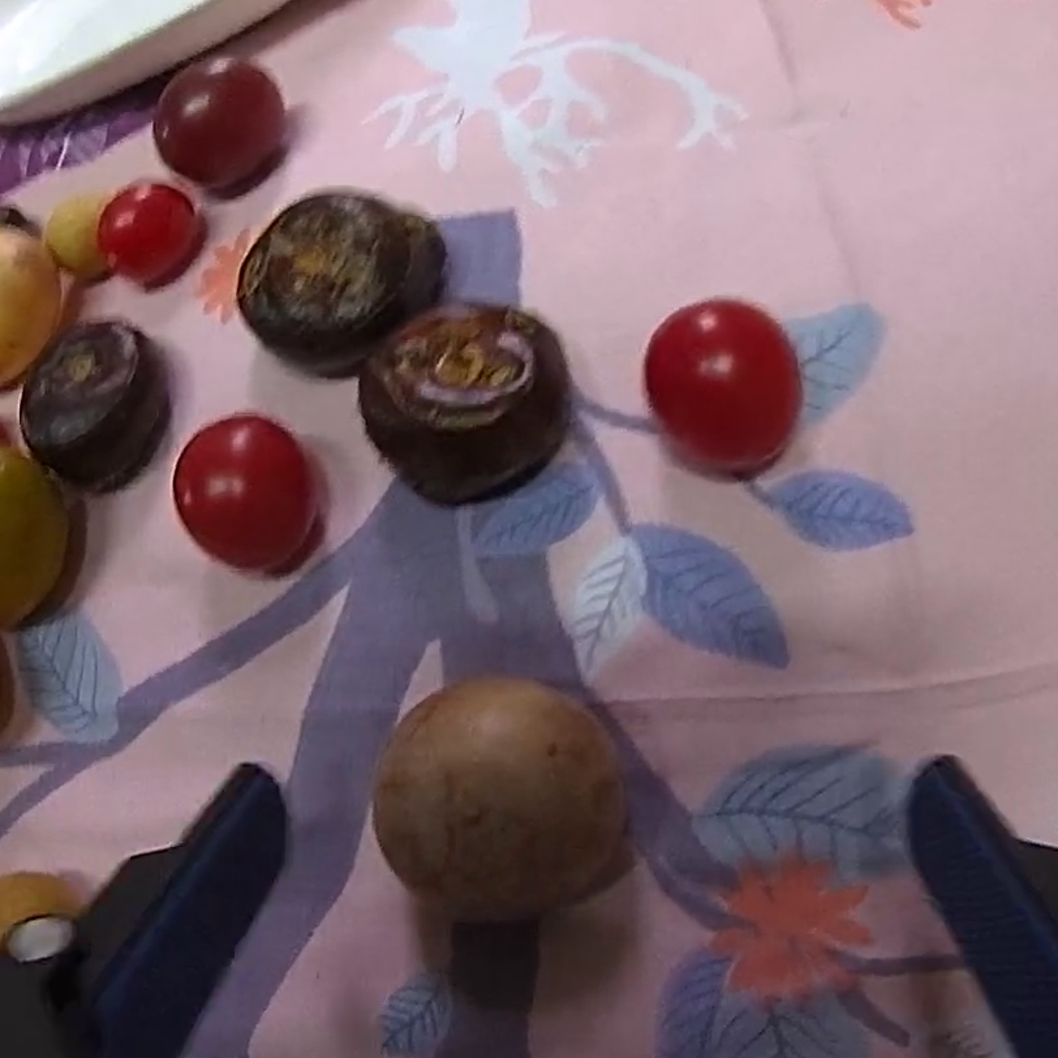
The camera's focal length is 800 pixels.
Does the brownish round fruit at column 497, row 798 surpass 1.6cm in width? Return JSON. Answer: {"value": true}
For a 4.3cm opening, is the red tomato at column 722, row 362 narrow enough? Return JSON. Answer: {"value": true}
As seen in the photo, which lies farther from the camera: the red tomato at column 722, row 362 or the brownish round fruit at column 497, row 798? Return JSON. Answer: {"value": "red tomato"}
